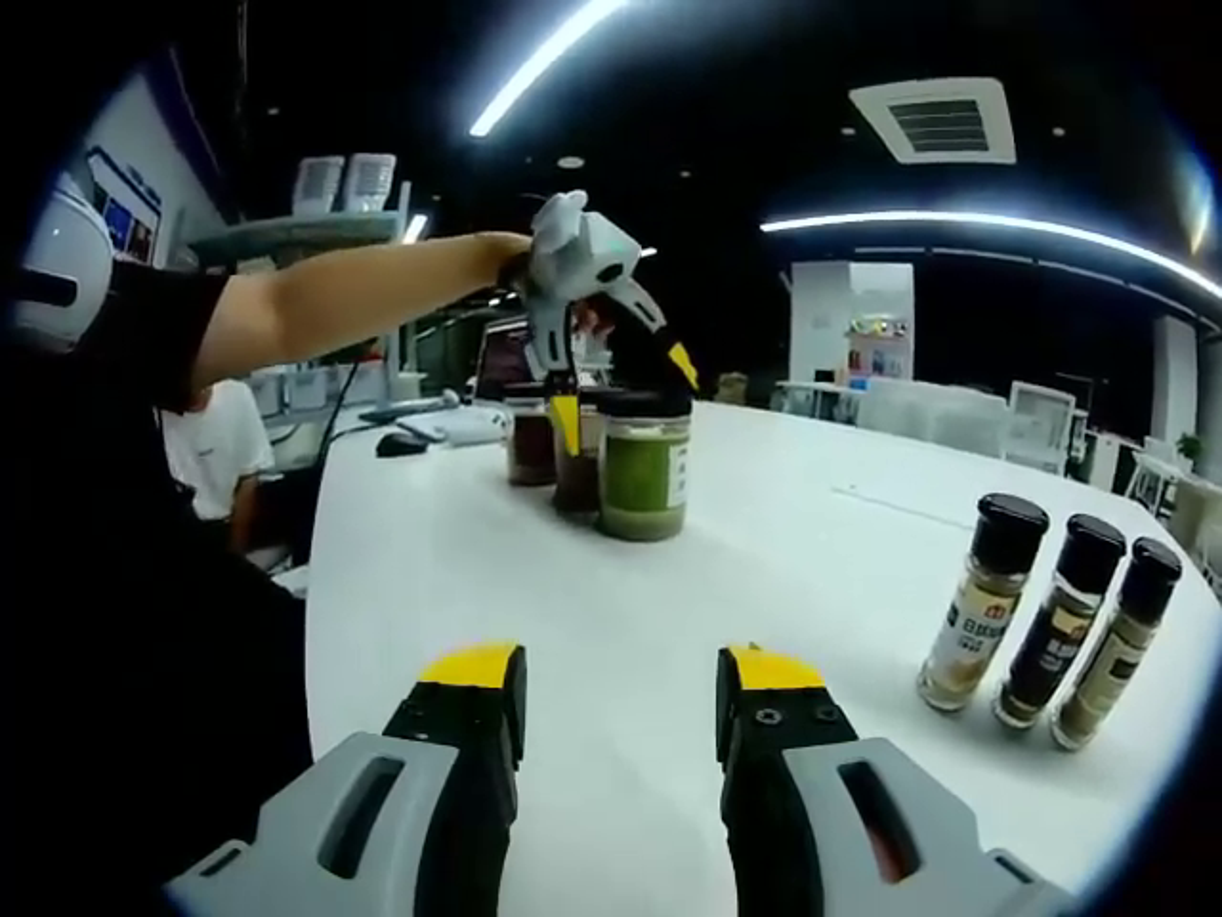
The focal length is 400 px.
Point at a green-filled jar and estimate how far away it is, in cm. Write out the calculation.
Pixel: (642, 457)
Edges: (645, 392), (645, 539)
Span in pixels = 539 − 392 = 147 px
Actual span ≈ 12.4 cm
Depth = focal length × actual span / span in pixels = 400 × 12.4 / 147 = 33.7 cm
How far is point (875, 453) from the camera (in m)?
0.674
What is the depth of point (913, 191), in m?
2.071
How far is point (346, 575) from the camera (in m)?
0.259
